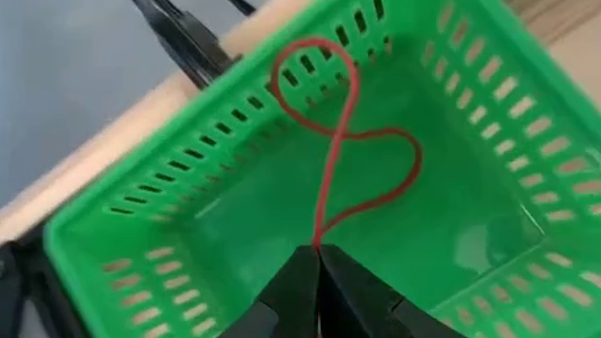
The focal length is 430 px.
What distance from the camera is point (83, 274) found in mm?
133

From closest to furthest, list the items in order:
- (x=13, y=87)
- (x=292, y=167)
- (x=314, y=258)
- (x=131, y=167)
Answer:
(x=314, y=258) → (x=131, y=167) → (x=292, y=167) → (x=13, y=87)

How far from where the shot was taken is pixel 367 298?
0.074 metres

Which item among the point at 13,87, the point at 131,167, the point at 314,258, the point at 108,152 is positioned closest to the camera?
the point at 314,258

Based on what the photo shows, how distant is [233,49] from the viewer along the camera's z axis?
0.600 ft

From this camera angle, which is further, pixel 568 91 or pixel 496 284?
pixel 496 284

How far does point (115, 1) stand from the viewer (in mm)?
1236

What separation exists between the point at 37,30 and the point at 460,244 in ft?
4.946

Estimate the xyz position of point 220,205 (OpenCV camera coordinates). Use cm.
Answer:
(-3.4, 1.6, 18.0)

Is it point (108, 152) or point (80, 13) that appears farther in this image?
point (80, 13)

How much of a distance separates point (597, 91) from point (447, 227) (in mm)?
70

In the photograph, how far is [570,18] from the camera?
158 millimetres

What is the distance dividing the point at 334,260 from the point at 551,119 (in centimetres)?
7.0

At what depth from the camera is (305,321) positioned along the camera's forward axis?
0.214 feet

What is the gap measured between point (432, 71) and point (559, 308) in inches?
3.47

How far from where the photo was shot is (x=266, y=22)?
18.1cm

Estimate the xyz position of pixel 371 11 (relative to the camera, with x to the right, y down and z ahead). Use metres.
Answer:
(0.021, -0.048, 0.133)

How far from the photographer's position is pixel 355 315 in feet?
0.227

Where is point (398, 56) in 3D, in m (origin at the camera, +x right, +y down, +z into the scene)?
(0.037, -0.042, 0.165)

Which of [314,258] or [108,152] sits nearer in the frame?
[314,258]

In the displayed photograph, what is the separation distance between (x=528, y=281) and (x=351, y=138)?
3.12 inches

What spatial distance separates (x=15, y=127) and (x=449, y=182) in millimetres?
1492

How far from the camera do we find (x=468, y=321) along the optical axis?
0.148 m
